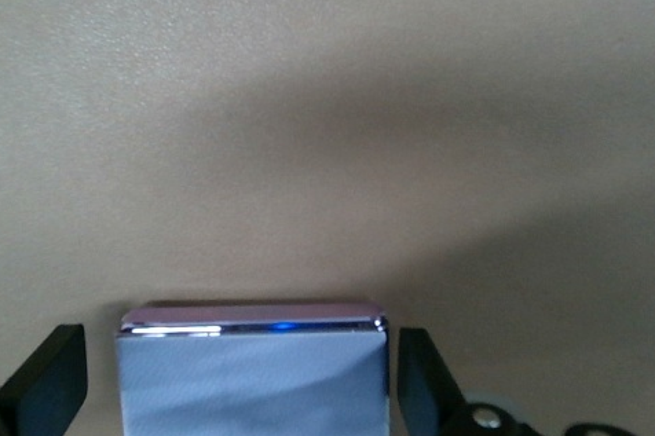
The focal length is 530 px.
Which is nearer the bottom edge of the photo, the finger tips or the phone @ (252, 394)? the phone @ (252, 394)
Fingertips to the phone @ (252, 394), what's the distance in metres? 0.021 metres
